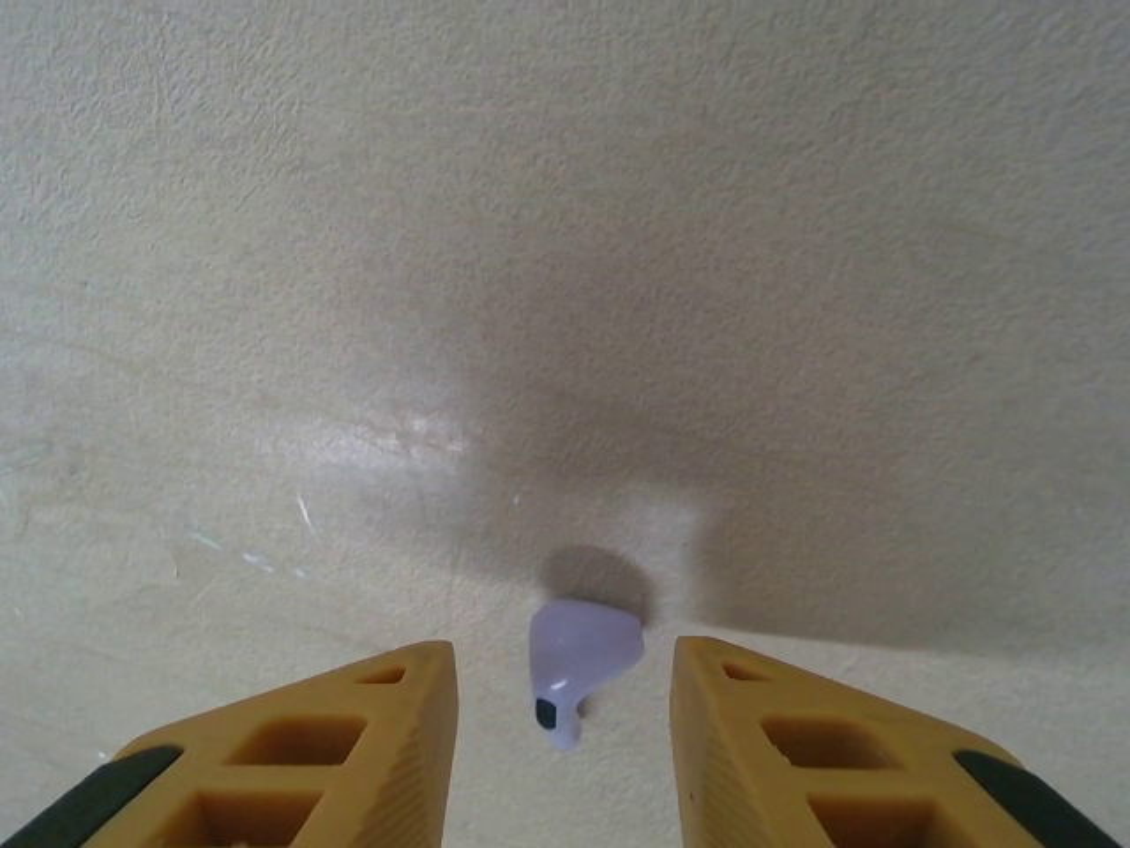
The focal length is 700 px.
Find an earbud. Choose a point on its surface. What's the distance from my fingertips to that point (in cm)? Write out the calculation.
Where the fingertips would meet: pixel (565, 670), depth ≈ 9.4 cm
Earbud: pixel (587, 643), depth ≈ 9.4 cm
Forward = object depth − fingertip depth = 9.4 − 9.4 = 0.0 cm
Right of the fingertips ≈ 0.3 cm
Down from the fingertips ≈ -0.3 cm
Distance = √(forward² + right² + down²) = √(0.0² + 0.3² + (-0.3)²) = 0.4 cm
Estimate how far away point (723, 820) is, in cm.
6.9
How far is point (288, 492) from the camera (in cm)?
10.7
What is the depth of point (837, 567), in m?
0.09
